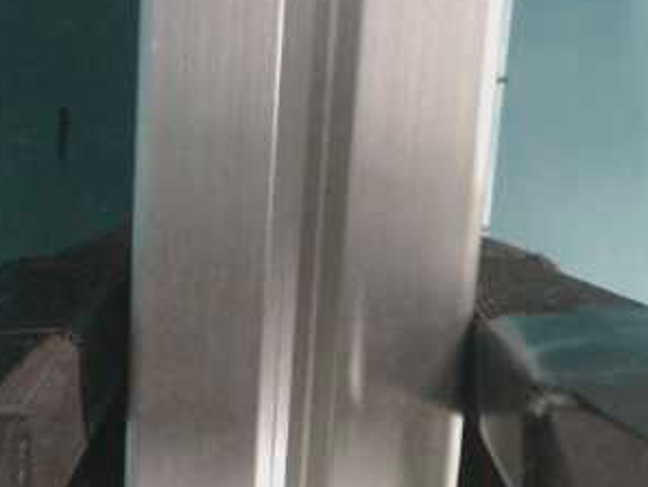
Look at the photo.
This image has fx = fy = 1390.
depth at the surface at x=343, y=64 - 11.4 centimetres
extra depth of the surface at x=33, y=101 over the surface at x=164, y=346 - 5.5 centimetres
depth reading for the surface at x=230, y=147 - 11.6 centimetres
the surface at x=173, y=64 range from camera - 11.4 centimetres
